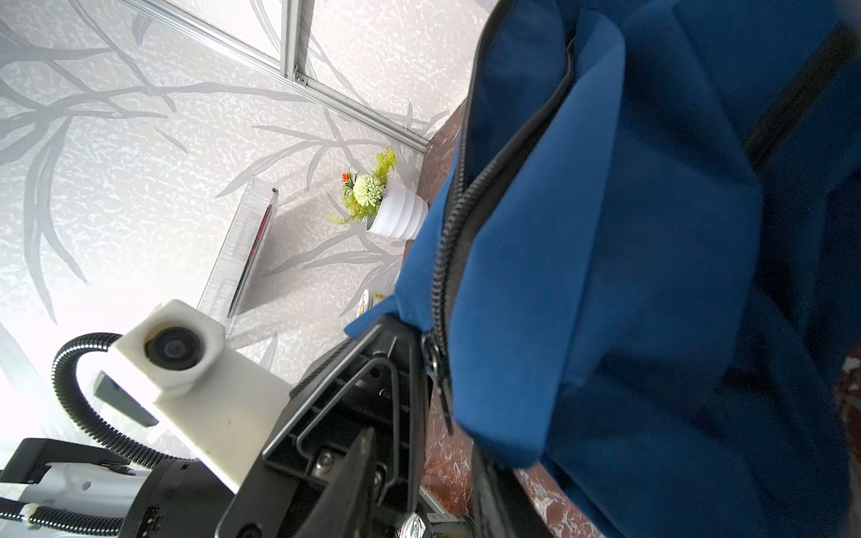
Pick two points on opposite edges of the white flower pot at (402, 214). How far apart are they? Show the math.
Actual size ≈ 10.6 cm
Opposite edges: (391, 237), (410, 191)
Apparent size = √((410 − 391)² + (237 − 191)²) = 50 px
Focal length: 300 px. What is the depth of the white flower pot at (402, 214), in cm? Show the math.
Distance from the camera = focal length × actual size / apparent size = 300 × 10.6 / 50 = 63.6 cm
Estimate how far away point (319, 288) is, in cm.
75.5
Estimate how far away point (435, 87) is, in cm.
72.5
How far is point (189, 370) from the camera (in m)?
0.129
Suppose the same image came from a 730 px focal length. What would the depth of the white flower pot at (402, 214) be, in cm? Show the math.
Distance from the camera = focal length × actual size / apparent size = 730 × 10.6 / 50 = 154.8 cm
